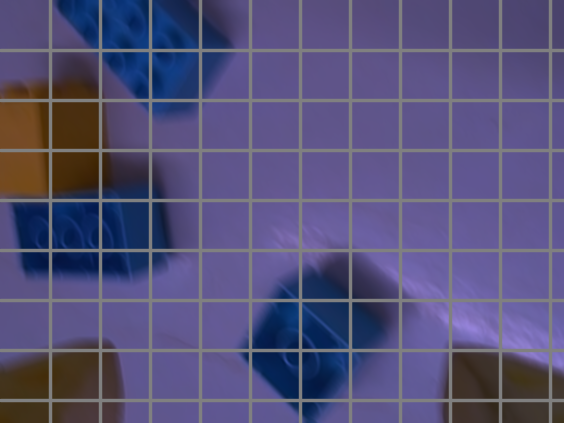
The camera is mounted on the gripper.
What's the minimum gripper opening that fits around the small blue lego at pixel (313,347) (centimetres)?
3.3 cm
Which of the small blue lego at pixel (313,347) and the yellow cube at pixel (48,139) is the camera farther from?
the yellow cube
